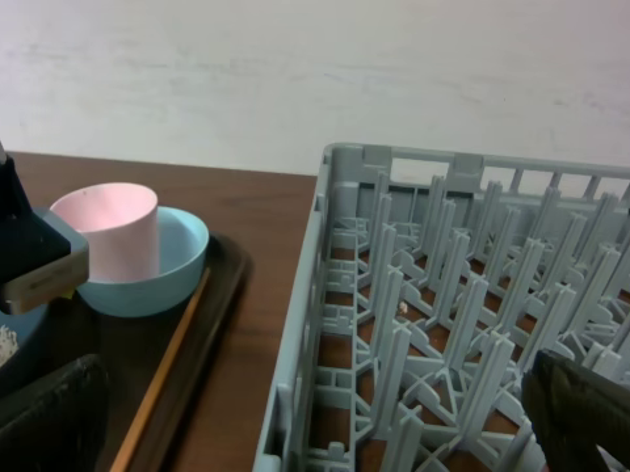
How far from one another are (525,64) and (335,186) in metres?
0.29

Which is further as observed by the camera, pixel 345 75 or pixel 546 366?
pixel 345 75

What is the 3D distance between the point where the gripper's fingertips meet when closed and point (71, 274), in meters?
0.16

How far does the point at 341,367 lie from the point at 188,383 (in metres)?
0.11

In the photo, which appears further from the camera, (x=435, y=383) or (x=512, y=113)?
(x=512, y=113)

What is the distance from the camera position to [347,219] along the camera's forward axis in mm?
469

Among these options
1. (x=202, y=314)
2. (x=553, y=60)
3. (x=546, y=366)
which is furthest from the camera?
(x=553, y=60)

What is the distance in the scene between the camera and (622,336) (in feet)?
0.91

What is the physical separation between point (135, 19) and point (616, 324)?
2.034 feet

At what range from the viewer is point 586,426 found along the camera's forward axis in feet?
0.25

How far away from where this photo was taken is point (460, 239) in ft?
1.02

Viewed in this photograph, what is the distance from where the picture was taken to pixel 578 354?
0.32 m

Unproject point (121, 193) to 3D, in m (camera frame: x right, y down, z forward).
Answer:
(-0.159, -0.035, 0.347)

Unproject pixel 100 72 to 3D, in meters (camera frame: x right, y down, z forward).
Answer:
(-0.293, -0.223, 0.572)

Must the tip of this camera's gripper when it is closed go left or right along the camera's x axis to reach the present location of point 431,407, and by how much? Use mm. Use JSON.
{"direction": "right", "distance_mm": 75}

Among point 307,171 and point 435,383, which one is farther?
point 307,171

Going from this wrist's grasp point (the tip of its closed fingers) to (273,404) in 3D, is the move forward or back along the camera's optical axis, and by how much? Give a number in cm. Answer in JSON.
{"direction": "forward", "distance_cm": 7.3}

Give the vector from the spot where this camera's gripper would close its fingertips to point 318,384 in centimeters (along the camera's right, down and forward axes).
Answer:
(0.3, 6.4, 18.6)

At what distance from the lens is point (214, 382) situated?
298 mm

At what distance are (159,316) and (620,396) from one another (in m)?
0.33

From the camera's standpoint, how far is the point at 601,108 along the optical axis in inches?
21.26

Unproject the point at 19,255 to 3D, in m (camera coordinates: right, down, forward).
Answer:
(-0.127, 0.008, 0.180)

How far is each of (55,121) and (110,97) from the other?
0.10 m

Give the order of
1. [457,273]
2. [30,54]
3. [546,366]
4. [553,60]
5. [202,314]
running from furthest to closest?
[30,54]
[553,60]
[202,314]
[457,273]
[546,366]

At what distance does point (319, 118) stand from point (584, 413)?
53.9 centimetres

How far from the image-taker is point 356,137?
23.09 inches

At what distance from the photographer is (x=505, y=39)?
51.2cm
